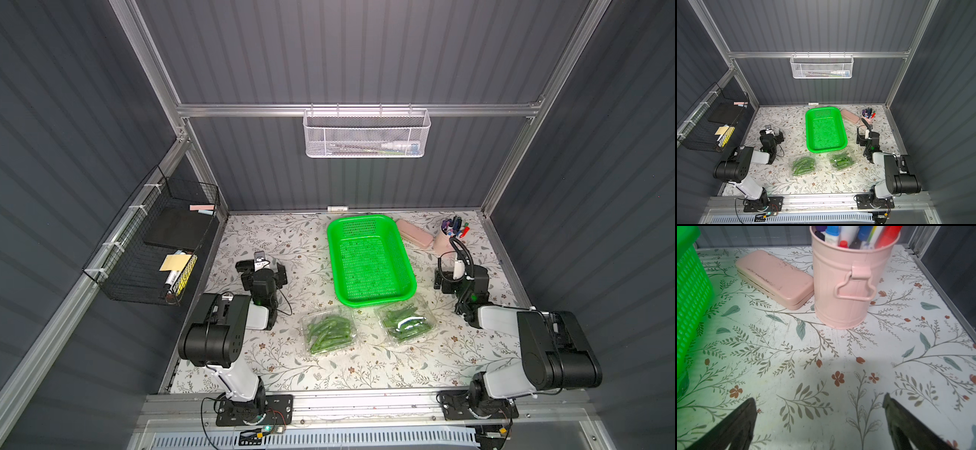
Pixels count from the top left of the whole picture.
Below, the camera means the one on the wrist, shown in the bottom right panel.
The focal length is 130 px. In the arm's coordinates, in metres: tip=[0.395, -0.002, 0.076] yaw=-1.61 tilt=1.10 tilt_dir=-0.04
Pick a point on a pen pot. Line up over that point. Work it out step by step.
Pen pot: at (843, 282)
Spot straight below the gripper: (822, 415)
Gap right in the picture: about 0.021 m
Gap up in the picture: about 0.109 m
Picture right, in the arm's axes = (cos(yaw), sin(yaw)) = (cos(-1.61), sin(-1.61)) = (-0.039, -0.999)
Picture up, in the arm's axes = (-sin(yaw), cos(yaw)) = (0.999, -0.039)
Move = gap right * picture right + gap up * picture up = 0.021 * (-0.039, -0.999) + 0.109 * (0.999, -0.039) = (0.108, -0.025) m
Target = tip + move = (0.395, -0.002) + (0.108, -0.025) = (0.503, -0.027) m
Distance to move = sqrt(0.108^2 + (-0.025)^2) = 0.111 m
Lined up before the move (within 0.02 m)? 0.111 >= 0.02, so no
